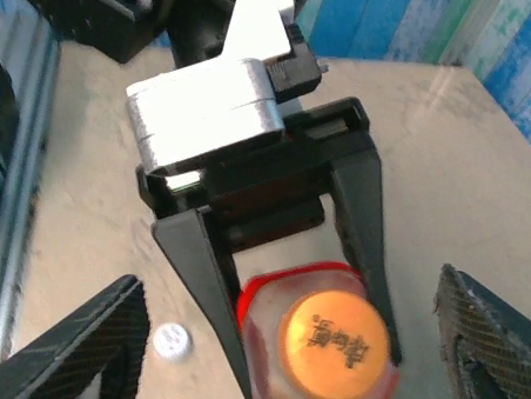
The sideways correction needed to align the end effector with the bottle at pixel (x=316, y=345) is 7 millimeters right.
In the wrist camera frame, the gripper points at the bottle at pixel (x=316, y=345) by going down.
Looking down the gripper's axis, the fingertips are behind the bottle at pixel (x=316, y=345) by 15 millimeters.
